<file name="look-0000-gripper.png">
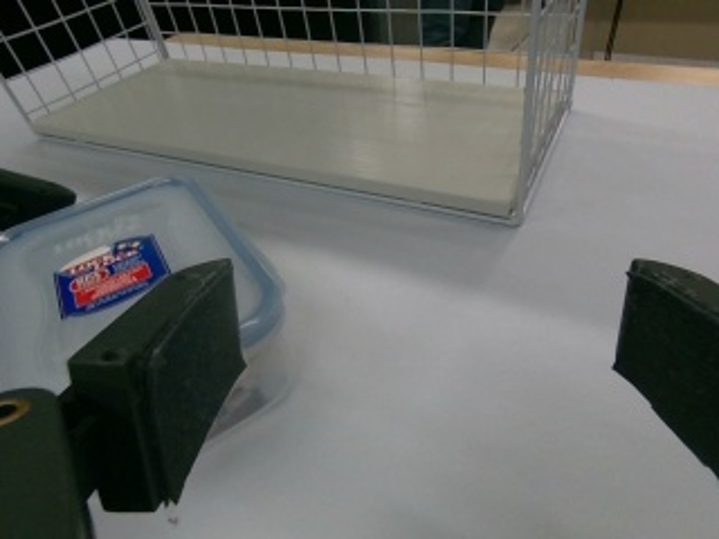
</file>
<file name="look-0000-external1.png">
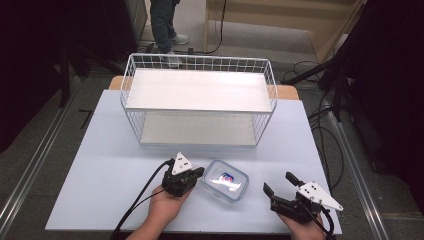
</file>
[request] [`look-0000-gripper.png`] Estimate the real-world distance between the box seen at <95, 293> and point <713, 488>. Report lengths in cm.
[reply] The distance separating the box seen at <95, 293> and point <713, 488> is roughly 21.0 centimeters.
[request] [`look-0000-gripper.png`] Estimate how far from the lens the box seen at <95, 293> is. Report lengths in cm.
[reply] The box seen at <95, 293> appears at a camera distance of 17.7 centimeters.
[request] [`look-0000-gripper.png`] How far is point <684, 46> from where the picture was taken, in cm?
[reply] Along the camera's viewing axis, point <684, 46> is 125.6 centimeters out.
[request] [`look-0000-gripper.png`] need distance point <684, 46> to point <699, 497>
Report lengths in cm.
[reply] The 3D distance between point <684, 46> and point <699, 497> comes to 152.8 centimeters.
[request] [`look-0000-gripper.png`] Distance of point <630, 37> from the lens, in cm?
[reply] Looking through the camera, point <630, 37> is about 131.1 centimeters away.
